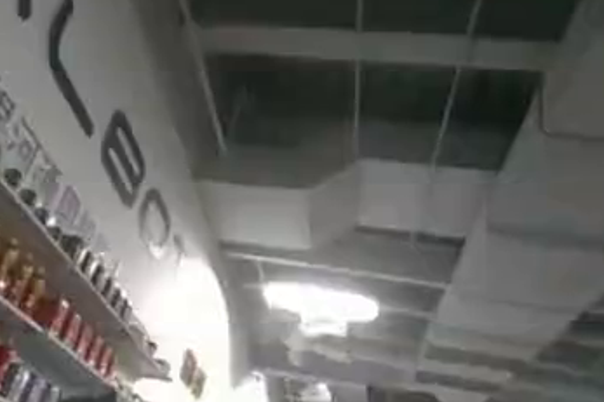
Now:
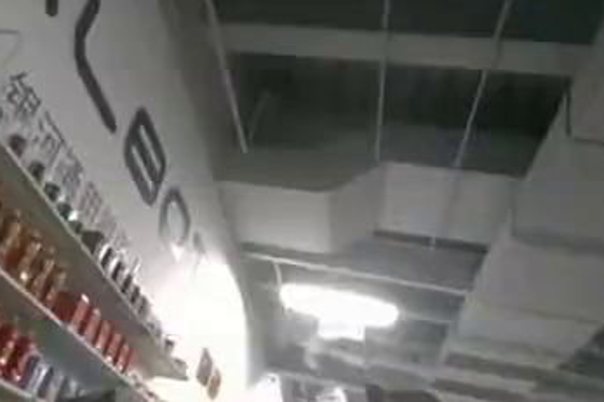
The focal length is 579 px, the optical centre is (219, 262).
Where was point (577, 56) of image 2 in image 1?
[547, 53]
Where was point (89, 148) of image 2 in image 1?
[66, 152]
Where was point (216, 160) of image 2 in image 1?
[195, 160]
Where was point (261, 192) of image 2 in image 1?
[241, 191]
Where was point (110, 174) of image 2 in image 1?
[88, 177]
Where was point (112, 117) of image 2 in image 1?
[89, 120]
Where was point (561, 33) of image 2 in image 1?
[531, 31]
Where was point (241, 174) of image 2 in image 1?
[220, 174]
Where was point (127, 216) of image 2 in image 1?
[106, 219]
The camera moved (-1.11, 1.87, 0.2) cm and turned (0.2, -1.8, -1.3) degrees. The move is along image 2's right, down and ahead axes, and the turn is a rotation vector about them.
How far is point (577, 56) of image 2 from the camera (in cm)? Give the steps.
Same point in image 1: (547, 53)
Lens distortion: small
Without the rotation = (547, 53) rotated by (-0.2, 1.8, 1.3) degrees = (576, 59)
Disparity in y = 59 - 56 = 3 px, too small to triangulate
Depth by eye ~ 336.0 cm
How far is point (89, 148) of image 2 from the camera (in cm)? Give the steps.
Same point in image 1: (66, 152)
Lens distortion: small
Without the rotation = (66, 152) rotated by (-0.2, 1.8, 1.3) degrees = (88, 152)
Disparity in y = 152 - 148 = 4 px, too small to triangulate
Depth by eye ~ 303.5 cm
